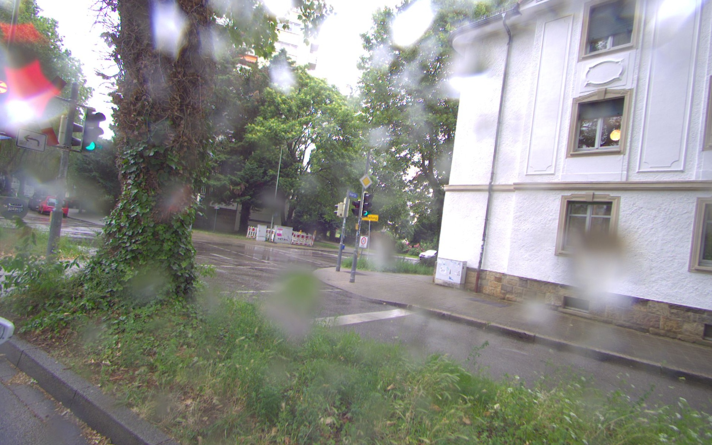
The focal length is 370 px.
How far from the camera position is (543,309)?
1147cm

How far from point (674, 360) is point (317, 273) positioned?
1125cm

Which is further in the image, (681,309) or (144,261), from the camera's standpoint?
(681,309)

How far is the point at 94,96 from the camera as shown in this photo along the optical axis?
6834 millimetres

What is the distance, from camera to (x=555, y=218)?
11.6 metres

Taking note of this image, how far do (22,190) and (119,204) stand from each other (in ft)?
131

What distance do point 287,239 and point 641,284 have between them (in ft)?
90.4

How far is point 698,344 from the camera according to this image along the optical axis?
29.1 feet

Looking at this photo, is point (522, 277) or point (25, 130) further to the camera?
point (522, 277)

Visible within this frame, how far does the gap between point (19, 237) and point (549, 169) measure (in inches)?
609

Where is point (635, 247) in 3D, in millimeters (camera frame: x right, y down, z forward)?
(7615, 386, 10034)

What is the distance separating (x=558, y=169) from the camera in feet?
38.2

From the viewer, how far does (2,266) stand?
6976mm

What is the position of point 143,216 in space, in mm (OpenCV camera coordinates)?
(-26052, -1930, 44460)

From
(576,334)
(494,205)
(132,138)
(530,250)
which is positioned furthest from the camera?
(132,138)

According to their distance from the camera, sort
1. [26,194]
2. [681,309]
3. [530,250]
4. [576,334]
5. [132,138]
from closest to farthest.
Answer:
[576,334] < [681,309] < [530,250] < [132,138] < [26,194]

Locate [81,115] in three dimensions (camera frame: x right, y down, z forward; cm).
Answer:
(-514, -208, 680)

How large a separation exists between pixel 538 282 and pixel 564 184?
308 centimetres

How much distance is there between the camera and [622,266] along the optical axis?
33.5 ft

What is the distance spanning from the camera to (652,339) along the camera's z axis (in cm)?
894

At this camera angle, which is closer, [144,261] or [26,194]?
[144,261]

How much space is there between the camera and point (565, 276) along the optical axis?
1122 centimetres

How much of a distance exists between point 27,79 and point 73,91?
63cm
